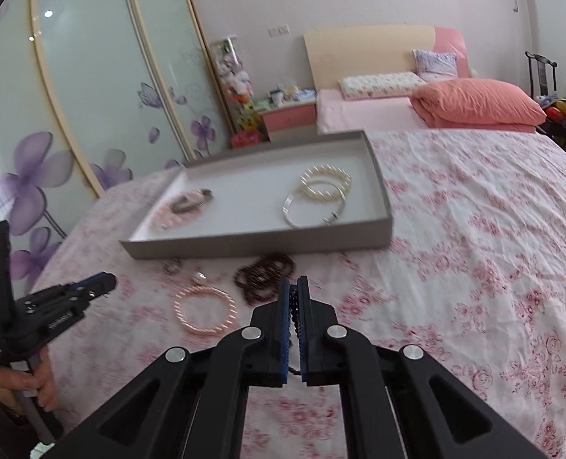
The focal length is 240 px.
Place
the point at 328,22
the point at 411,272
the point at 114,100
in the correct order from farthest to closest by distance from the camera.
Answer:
1. the point at 328,22
2. the point at 114,100
3. the point at 411,272

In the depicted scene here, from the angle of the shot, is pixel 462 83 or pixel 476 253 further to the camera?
pixel 462 83

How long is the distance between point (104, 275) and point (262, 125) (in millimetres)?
2055

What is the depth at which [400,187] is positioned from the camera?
26.3cm

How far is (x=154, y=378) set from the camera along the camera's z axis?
0.056 m

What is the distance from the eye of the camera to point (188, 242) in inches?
9.52

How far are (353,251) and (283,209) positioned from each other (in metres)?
0.100

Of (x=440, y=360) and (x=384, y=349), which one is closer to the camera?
(x=384, y=349)

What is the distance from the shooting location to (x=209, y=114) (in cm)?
185.3

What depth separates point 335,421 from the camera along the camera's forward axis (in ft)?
0.379

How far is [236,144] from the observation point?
1965 mm

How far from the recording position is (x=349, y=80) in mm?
1617

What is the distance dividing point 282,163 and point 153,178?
1.122ft

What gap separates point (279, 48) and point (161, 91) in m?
1.118

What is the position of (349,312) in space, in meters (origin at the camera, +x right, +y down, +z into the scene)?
(0.050, 0.063, 0.173)

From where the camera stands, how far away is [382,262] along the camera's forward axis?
198mm

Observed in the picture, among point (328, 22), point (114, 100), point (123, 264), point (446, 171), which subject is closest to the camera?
point (446, 171)

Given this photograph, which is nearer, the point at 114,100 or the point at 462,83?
the point at 462,83

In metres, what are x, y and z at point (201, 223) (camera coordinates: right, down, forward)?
(-0.108, -0.008, 0.311)

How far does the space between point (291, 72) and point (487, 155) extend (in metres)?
2.057

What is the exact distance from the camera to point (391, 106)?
1.292 meters

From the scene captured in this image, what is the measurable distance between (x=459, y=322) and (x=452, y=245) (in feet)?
0.255

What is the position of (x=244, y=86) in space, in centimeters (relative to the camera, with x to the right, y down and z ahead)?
(-34.5, -122.9, 183.2)
